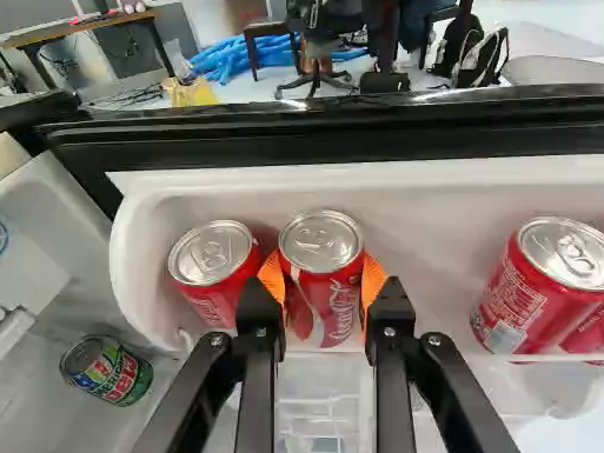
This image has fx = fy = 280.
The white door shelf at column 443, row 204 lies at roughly one hundred sixty-nine millimetres from the camera.
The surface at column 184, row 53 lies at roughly two thousand nine hundred sixty-one millimetres from the camera.
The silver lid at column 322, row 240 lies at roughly one hundred seventy-three millimetres from the camera.
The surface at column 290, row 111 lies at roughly one hundred fifty-five millimetres from the camera.
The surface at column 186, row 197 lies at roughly one hundred ninety-one millimetres from the camera.
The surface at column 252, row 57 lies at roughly two thousand six hundred seventeen millimetres from the camera.
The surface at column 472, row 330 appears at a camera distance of two hundred seventeen millimetres.
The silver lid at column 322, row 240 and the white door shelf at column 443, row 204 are seventy-nine millimetres apart.
